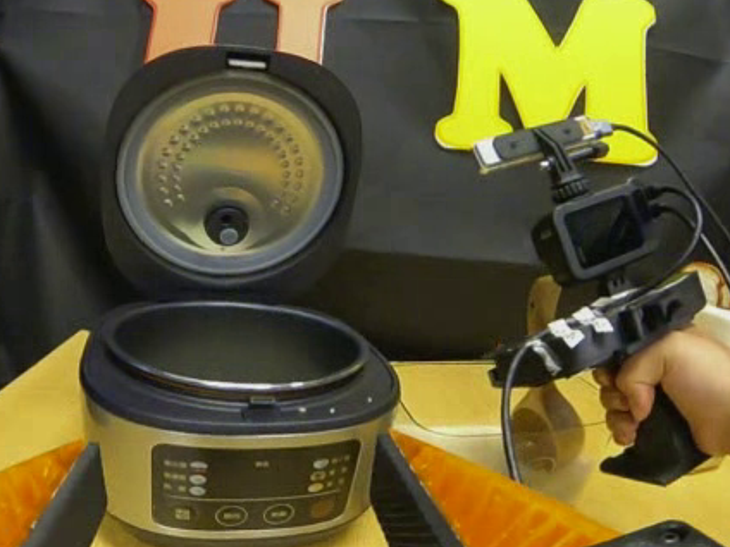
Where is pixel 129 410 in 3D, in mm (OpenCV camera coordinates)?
(-116, 83, 254)

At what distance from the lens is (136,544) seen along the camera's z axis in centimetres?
29.2

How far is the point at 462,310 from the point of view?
30.11 inches

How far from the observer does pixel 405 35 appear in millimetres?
682

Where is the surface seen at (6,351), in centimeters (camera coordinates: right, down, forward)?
(-57.9, 16.5, 75.3)

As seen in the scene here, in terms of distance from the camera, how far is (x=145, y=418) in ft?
0.82

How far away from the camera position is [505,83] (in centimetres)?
67.9

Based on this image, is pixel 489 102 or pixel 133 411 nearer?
pixel 133 411

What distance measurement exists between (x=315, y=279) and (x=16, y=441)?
0.31 meters

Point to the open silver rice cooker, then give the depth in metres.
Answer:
(233, 427), 0.260 metres

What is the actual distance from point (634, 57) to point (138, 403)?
747 mm

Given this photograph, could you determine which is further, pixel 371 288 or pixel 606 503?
pixel 371 288

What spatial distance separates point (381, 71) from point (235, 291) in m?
0.43

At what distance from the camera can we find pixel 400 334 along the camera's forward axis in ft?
2.56

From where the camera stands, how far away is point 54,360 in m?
0.59

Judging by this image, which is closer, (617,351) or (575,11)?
(617,351)

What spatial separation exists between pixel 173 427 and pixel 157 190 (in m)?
0.23

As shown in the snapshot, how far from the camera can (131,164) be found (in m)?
0.38
